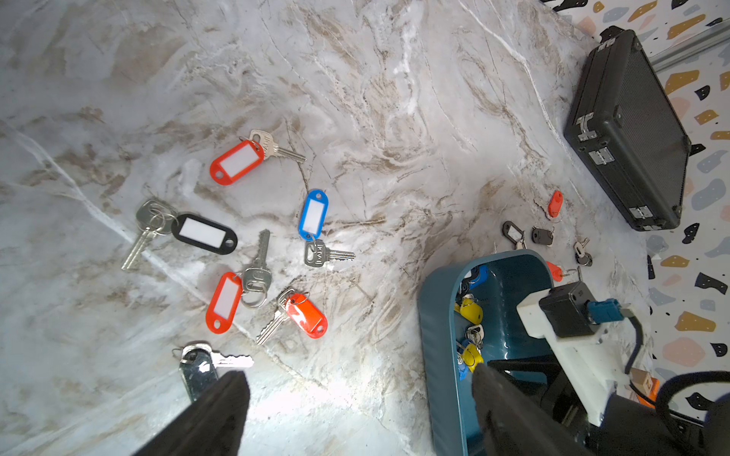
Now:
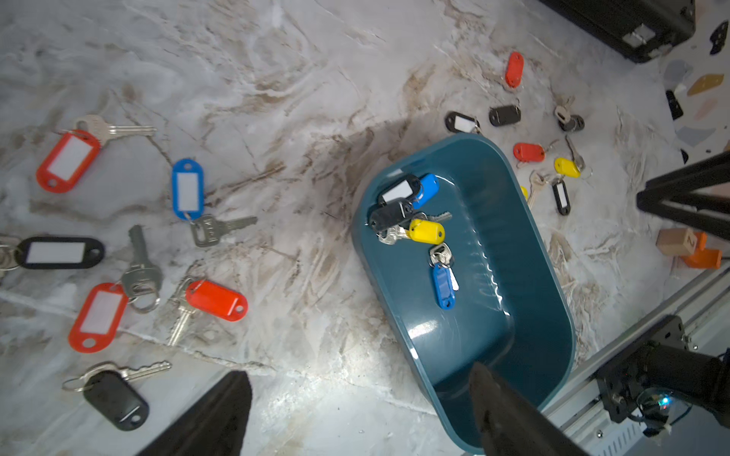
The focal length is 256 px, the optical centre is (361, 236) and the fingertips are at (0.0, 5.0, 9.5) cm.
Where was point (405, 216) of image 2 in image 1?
[461, 293]
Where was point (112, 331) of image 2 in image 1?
[231, 318]
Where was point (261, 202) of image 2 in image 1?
[360, 244]
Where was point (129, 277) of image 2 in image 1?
[249, 273]
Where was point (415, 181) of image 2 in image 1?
[475, 268]
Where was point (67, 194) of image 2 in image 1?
[226, 187]
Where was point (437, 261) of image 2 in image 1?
[472, 338]
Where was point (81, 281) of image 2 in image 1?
[210, 263]
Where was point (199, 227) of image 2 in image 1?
[311, 249]
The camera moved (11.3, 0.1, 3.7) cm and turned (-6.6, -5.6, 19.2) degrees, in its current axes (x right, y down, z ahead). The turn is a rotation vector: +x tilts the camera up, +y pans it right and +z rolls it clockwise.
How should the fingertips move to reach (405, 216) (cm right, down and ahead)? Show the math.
Match in image 1: (461, 293)
Lens distortion: small
Without the rotation = (461, 293) rotated by (6.6, 5.6, -19.2) degrees = (498, 224)
Disparity in x = 498 - 405 = 93 px
Pixels from centre = 498 - 361 = 137 px
Depth = (focal length * move right - pixels from centre * move ahead) / disparity = (256 * 11.3 - 137 * 3.7) / 93 = (2892.8 - 506.9) / 93 = 2385.9 / 93 = 25.7 cm
Right of the camera = (x - centre x) * depth / focal length = (405 - 361) * 25.7 / 256 = 4.4 cm
Down from the camera = (y - centre y) * depth / focal length = (216 - 236) * 25.7 / 256 = -2.0 cm
From the fingertips = (right, down, depth) - fingertips = (4.4, -2.0, 25.7) - (0.0, 5.0, 9.5) = (4.4, -7.0, 16.2) cm
Between the fingers? no
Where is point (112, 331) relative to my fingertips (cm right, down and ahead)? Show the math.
Match in image 1: (231, 318)
Lens distortion: small
Without the rotation = (231, 318) rotated by (6.6, 5.6, -19.2) degrees = (291, 316)
Disparity in x = 291 - 112 = 179 px
Pixels from centre = 291 - 361 = -70 px
Depth = (focal length * move right - pixels from centre * move ahead) / disparity = (256 * 11.3 - (-70) * 3.7) / 179 = (2892.8 - (-259)) / 179 = 3151.8 / 179 = 17.6 cm
Right of the camera: about -17.1 cm
Down from the camera: about 6.1 cm
From the fingertips = (right, down, depth) - fingertips = (-17.1, 6.1, 17.6) - (0.0, 5.0, 9.5) = (-17.1, 1.1, 8.1) cm
Between the fingers? no
